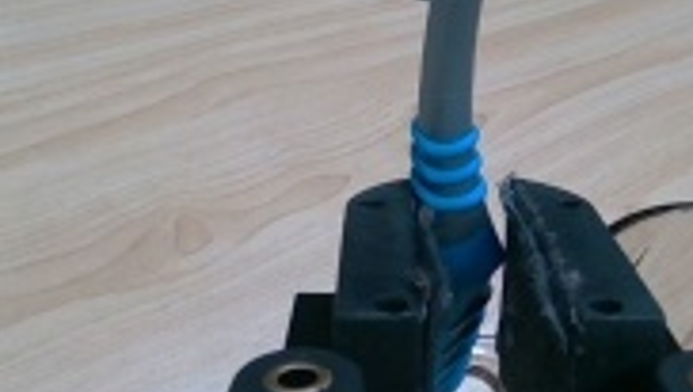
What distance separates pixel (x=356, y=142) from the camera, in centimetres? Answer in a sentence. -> The depth of pixel (x=356, y=142) is 29.4 centimetres.
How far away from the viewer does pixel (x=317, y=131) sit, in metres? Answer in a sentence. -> In this image, the depth of pixel (x=317, y=131) is roughly 0.293 metres.
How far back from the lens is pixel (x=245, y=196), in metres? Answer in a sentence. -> Pixel (x=245, y=196) has a depth from the camera of 0.267 metres.
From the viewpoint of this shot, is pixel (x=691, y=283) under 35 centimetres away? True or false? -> True.
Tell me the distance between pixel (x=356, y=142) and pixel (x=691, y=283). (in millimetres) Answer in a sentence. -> The vector from pixel (x=356, y=142) to pixel (x=691, y=283) has a length of 154 millimetres.
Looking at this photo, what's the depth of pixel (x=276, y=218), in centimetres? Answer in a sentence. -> In this image, the depth of pixel (x=276, y=218) is roughly 26.2 centimetres.
